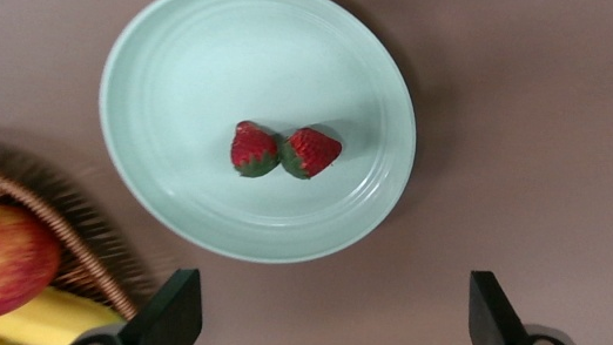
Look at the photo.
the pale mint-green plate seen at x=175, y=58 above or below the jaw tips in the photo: above
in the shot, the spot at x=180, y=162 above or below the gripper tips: above
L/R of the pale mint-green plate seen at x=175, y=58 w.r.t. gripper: left
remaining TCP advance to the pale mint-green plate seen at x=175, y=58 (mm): 132
